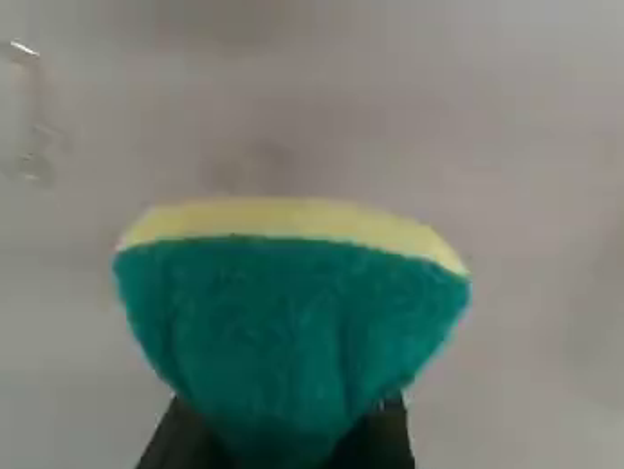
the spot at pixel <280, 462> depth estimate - 12 centimeters
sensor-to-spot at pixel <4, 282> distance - 27 centimeters
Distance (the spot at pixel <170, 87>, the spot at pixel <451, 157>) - 10 centimeters
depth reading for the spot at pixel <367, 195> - 26 centimeters
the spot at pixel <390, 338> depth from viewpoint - 12 centimeters
